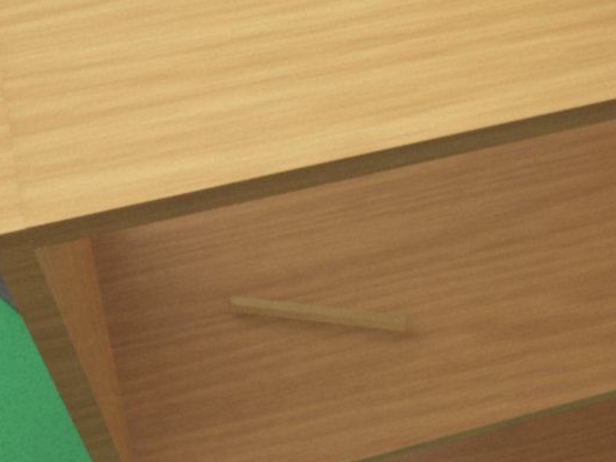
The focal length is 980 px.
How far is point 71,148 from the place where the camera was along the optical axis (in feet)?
0.724

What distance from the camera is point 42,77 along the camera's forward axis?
232 mm

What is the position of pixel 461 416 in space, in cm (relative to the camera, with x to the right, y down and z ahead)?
(6.5, 7.8, 41.6)

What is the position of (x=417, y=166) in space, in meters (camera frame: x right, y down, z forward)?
(0.054, -0.032, 0.485)

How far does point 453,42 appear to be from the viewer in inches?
9.46

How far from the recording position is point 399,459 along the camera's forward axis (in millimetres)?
627

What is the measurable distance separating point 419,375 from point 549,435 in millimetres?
248

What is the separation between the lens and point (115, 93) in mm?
230

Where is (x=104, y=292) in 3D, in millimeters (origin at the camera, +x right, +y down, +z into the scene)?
(-92, 28, 444)

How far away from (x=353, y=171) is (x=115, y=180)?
2.11 inches

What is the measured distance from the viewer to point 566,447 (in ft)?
2.079

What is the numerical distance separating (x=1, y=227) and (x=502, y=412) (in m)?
0.267

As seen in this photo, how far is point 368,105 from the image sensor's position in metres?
0.229

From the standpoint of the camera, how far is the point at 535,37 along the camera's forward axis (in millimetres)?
242

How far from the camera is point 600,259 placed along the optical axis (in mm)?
459
